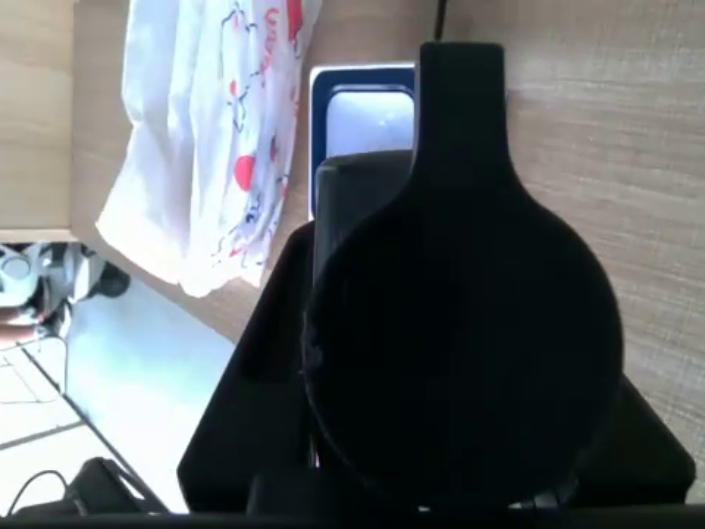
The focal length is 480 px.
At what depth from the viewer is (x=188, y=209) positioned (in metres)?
0.47

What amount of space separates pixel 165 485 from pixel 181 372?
572 millimetres

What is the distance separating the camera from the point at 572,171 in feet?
0.81

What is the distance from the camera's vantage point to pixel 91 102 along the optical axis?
0.65 m

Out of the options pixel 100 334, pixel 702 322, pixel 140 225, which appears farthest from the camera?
pixel 100 334

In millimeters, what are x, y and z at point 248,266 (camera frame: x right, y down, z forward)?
(-83, 2, 387)

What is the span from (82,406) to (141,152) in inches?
110.70

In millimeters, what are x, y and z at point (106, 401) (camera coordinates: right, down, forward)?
(-1302, 727, 2531)

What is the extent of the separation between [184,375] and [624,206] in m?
1.99

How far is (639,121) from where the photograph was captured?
0.23 m

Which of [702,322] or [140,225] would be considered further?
[140,225]

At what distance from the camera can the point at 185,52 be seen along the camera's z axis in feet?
1.40

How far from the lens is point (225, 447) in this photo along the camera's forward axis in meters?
0.07

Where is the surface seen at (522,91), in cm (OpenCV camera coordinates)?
(9.3, -9.5, 26.2)

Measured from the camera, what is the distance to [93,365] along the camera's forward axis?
2630 mm

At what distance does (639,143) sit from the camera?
227mm

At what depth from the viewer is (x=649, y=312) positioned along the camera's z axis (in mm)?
229

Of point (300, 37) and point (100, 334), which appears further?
point (100, 334)

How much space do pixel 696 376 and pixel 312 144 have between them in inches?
9.06

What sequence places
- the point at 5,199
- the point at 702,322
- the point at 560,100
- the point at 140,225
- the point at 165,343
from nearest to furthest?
the point at 702,322 → the point at 560,100 → the point at 140,225 → the point at 5,199 → the point at 165,343

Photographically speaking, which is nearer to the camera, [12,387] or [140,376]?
[140,376]

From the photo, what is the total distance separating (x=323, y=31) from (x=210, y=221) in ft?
0.54
